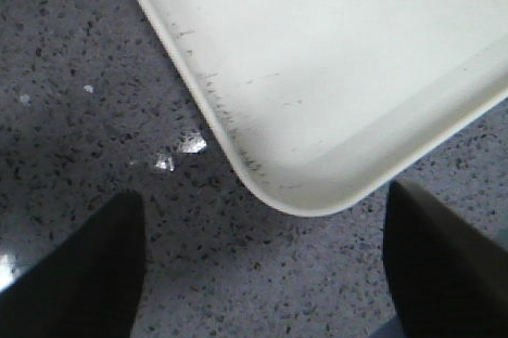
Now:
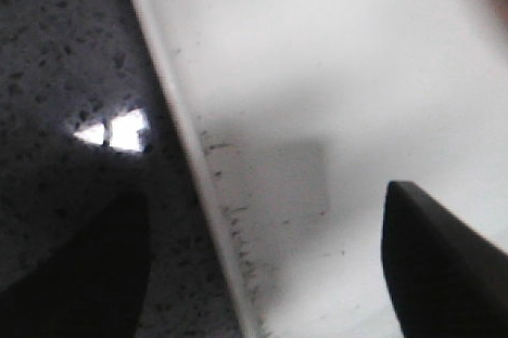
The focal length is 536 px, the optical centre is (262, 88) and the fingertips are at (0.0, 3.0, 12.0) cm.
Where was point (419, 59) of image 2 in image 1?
out of view
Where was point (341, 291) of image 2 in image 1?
[305, 130]
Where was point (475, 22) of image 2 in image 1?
out of view
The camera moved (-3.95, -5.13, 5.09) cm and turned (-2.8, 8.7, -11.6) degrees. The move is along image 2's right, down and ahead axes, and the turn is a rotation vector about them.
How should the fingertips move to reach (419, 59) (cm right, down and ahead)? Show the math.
Match in image 1: out of view, so can't triangulate
Depth by eye ≈ 16.0 cm
Right of the camera = (x − centre x) × depth / focal length = (419 − 262) × 16.0 / 536 = 4.7 cm
Down from the camera = (y − centre y) × depth / focal length = (59 − 88) × 16.0 / 536 = -0.9 cm
From the fingertips = (right, down, depth) − fingertips = (4.7, -0.9, 16.0) − (0.0, 3.0, 12.0) = (4.7, -3.9, 4.0) cm
Between the fingers? no
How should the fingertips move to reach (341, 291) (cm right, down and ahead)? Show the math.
Match in image 1: (305, 130)
Lens distortion: small
With the camera's turn undone = (305, 130) rotated by (2.8, -8.7, 11.6) degrees = (217, 103)
Shift in y = 103 − 291 = -188 px
Pixels from centre = 103 − 88 = 15 px
Depth = (focal length × move down − pixels from centre × move ahead) / shift = (536 × (-5.13) − 15 × 5.09) / (-188) = (-2749.68 − 76.35) / (-188) = -2826.03 / (-188) = 15.0 cm
Right of the camera = (x − centre x) × depth / focal length = (341 − 262) × 15.0 / 536 = 2.2 cm
Down from the camera = (y − centre y) × depth / focal length = (291 − 88) × 15.0 / 536 = 5.7 cm
From the fingertips = (right, down, depth) − fingertips = (2.2, 5.7, 15.0) − (0.0, 3.0, 12.0) = (2.2, 2.7, 3.0) cm
Between the fingers? no
